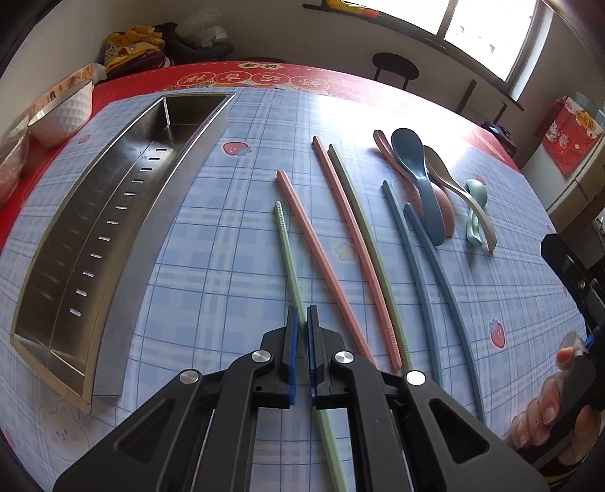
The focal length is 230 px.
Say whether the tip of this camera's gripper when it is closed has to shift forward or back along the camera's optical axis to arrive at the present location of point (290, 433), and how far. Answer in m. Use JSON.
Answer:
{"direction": "back", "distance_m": 0.033}

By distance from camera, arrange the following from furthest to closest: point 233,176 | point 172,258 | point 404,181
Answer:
1. point 404,181
2. point 233,176
3. point 172,258

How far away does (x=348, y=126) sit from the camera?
10.36 inches

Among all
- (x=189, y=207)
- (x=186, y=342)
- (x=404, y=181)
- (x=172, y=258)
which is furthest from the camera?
(x=404, y=181)

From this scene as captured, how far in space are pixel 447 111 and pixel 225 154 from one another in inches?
23.25

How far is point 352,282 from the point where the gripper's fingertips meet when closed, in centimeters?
4.3

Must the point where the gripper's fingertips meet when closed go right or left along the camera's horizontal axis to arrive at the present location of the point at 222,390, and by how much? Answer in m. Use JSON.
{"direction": "left", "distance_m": 0.023}

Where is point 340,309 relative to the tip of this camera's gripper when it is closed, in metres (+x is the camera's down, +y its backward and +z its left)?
(0.000, -0.008, -0.025)

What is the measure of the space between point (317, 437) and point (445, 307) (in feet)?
0.425

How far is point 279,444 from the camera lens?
93 mm

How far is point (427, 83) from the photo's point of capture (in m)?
0.910

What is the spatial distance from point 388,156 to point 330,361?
0.750ft

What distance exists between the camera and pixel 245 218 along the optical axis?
0.539 feet

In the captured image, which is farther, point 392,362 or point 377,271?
point 377,271

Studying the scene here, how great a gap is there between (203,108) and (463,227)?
1.010 feet

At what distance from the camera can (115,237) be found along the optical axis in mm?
138

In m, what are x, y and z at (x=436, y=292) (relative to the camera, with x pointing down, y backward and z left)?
(0.032, -0.156, -0.105)

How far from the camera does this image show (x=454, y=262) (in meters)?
0.175

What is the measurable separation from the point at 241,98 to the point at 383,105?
0.811 feet

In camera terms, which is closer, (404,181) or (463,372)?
(463,372)

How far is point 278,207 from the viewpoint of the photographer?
169mm

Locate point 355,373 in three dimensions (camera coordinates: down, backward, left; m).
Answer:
(0.039, -0.066, -0.017)

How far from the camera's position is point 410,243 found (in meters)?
0.168

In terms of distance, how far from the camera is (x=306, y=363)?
12.0 cm

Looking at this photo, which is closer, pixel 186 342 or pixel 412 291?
pixel 186 342

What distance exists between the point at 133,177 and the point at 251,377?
0.207 metres

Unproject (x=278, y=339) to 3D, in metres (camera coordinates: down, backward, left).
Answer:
(0.035, -0.089, 0.009)
